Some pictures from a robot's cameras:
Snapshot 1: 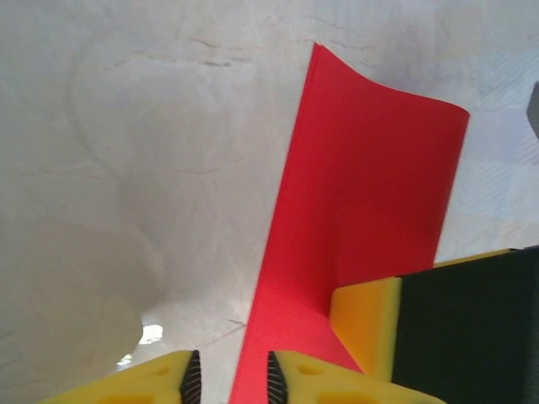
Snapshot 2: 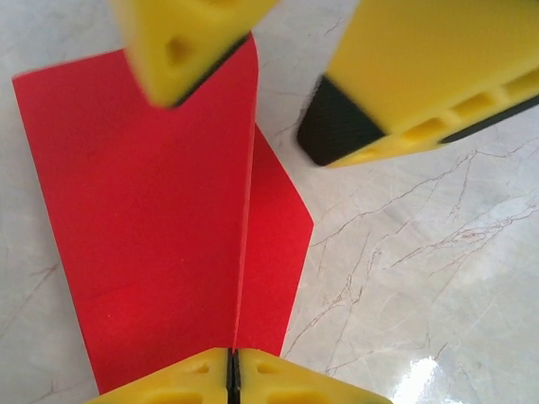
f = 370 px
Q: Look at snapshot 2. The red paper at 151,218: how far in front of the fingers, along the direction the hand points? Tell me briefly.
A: Roughly 0.060 meters.
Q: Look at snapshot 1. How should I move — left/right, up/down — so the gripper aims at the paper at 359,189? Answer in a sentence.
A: I'd say 0.051 meters right and 0.021 meters up.
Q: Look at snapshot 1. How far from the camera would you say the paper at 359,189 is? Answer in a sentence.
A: Its depth is about 0.150 meters.
